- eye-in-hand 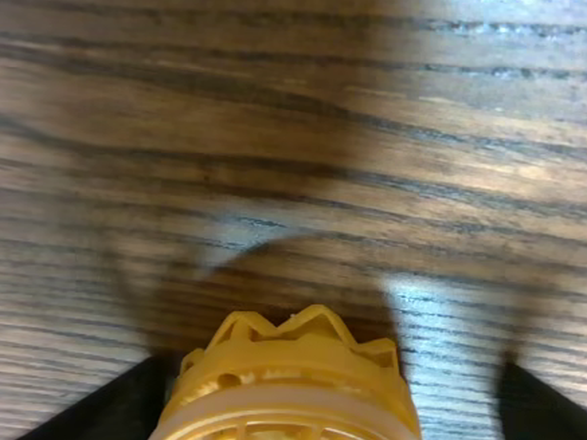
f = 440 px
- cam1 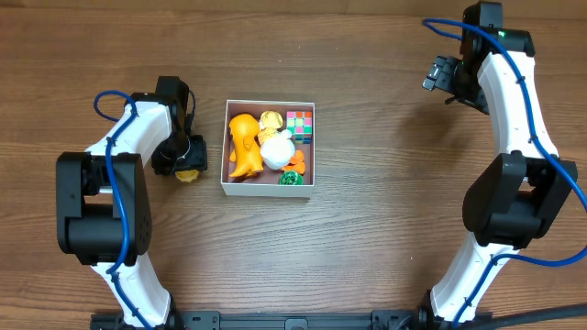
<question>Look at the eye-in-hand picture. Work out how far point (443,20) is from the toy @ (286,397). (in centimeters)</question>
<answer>6.0 cm</answer>
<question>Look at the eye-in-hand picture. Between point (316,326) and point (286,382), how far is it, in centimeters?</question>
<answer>1.6 cm</answer>
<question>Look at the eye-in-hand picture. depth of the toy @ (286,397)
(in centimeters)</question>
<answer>6.7 cm</answer>
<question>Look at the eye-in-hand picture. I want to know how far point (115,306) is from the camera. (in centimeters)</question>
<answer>9.1 cm</answer>
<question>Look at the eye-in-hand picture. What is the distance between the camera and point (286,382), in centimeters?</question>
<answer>7.0 cm</answer>
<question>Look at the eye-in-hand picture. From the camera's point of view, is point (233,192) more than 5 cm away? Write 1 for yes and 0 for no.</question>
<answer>1</answer>
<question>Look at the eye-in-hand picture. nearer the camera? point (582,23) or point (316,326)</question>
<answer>point (582,23)</answer>
